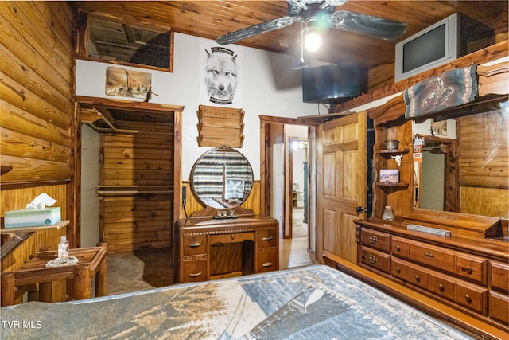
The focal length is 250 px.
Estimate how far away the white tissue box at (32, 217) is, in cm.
147.1
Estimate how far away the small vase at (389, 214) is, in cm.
264.1
